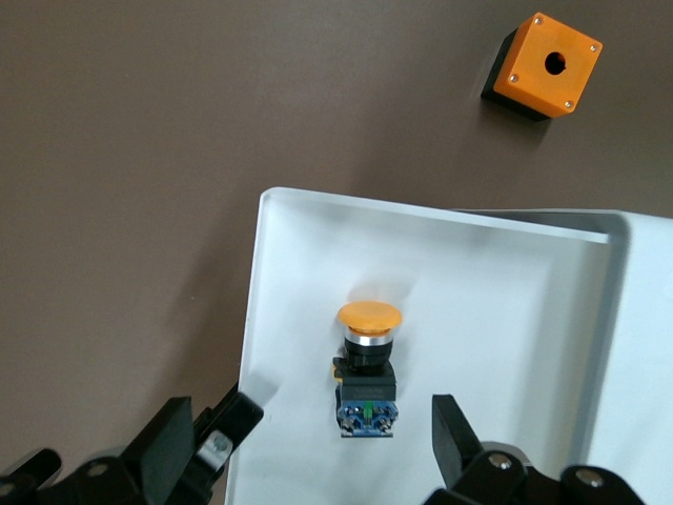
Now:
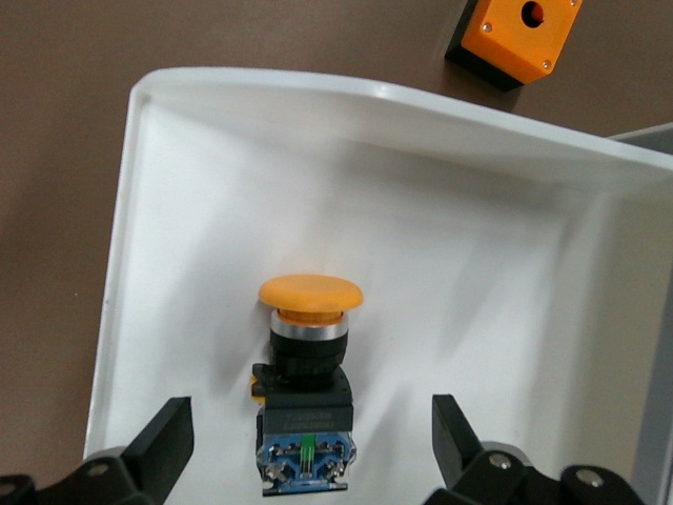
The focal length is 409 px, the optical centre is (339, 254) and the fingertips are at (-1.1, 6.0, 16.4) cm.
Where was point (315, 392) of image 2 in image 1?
[372, 376]
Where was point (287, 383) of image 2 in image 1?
[355, 370]
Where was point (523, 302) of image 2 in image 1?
[522, 318]
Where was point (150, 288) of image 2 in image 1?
[270, 311]
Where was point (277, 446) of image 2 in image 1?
[349, 408]
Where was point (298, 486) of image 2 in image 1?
[362, 432]
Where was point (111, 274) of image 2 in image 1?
[250, 302]
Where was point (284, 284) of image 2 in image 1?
[353, 310]
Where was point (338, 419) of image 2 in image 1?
[386, 393]
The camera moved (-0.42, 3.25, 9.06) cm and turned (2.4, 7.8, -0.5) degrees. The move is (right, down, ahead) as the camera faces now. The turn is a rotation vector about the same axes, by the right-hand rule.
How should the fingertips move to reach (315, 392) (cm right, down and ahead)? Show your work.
In image 1: (372, 376)
Lens distortion: small
Corrected for the turn = (372, 376) rotated by (-2.4, -7.8, 0.5) degrees = (315, 395)
Parallax in y = 395 - 392 = 3 px, too small to triangulate
Depth by eye ≈ 14.6 cm
Right of the camera = (x - centre x) * depth / focal length = (315 - 339) * 14.6 / 409 = -0.9 cm
Down from the camera = (y - centre y) * depth / focal length = (392 - 254) * 14.6 / 409 = 4.9 cm
From the fingertips = (right, down, depth) - fingertips = (-0.9, 4.9, 14.6) - (-1.1, 6.0, 16.4) = (0.2, -1.1, -1.8) cm
Between the fingers? maybe
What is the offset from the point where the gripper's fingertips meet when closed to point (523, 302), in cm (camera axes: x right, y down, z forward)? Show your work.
In image 1: (522, 318)
Lens distortion: small
Corrected for the turn = (522, 318) rotated by (-2.4, -7.8, 0.5) degrees = (459, 333)
Parallax in x = 459 - 523 = -64 px
Pixels from centre = 459 - 339 = 120 px
Depth = (focal length * move right - pixels from centre * move ahead) / parallax = (409 * (-0.42) - 120 * 9.06) / (-64) = (-171.78 - 1087.2) / (-64) = -1258.98 / (-64) = 19.7 cm
Right of the camera = (x - centre x) * depth / focal length = (523 - 339) * 19.7 / 409 = 8.9 cm
Down from the camera = (y - centre y) * depth / focal length = (302 - 254) * 19.7 / 409 = 2.3 cm
From the fingertips = (right, down, depth) - fingertips = (8.9, 2.3, 19.7) - (-1.1, 6.0, 16.4) = (10.0, -3.7, 3.3) cm
Between the fingers? no
